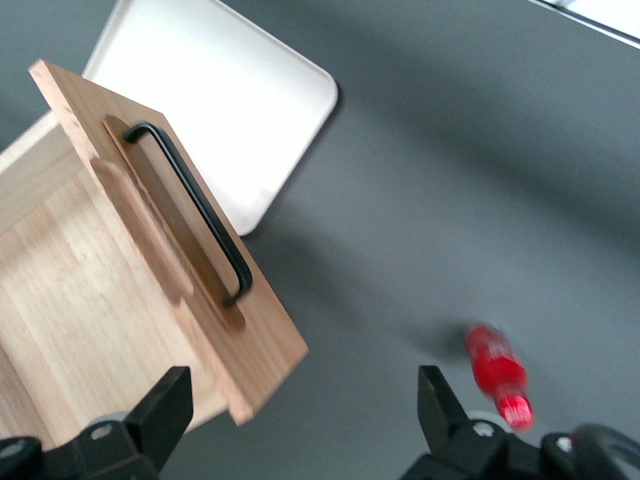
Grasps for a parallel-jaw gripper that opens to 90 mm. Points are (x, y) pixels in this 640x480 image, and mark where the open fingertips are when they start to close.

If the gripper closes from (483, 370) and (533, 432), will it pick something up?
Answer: Yes

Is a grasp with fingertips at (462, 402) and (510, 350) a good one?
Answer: No

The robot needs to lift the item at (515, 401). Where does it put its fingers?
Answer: [[476, 400], [542, 388]]

